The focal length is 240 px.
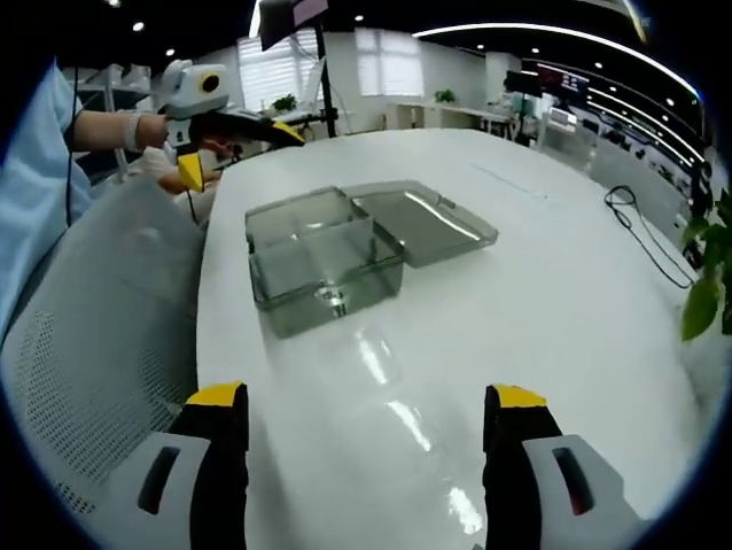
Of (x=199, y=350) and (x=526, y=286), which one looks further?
(x=526, y=286)

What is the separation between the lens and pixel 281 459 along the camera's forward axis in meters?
0.11

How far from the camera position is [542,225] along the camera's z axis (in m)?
0.29

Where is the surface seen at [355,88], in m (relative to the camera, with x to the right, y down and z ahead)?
(-0.212, -3.601, 3.692)

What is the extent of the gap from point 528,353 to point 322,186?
0.40 m

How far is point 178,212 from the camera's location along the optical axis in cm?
27.9

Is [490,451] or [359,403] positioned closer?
[490,451]

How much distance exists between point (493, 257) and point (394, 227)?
0.380ft

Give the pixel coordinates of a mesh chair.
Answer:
[102, 342]

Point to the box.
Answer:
[325,265]

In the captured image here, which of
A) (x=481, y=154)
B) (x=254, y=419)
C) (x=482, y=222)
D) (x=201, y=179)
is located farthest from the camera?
(x=481, y=154)

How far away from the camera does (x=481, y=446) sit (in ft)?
0.36

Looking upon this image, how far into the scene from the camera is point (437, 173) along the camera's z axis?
0.44 m

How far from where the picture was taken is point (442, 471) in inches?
4.04

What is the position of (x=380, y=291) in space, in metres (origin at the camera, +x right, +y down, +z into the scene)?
(0.011, 0.013, 0.192)

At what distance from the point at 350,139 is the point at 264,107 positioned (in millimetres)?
4116

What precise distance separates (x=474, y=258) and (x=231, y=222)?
0.36 metres

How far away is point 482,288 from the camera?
0.21 metres

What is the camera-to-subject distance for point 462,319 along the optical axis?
186mm
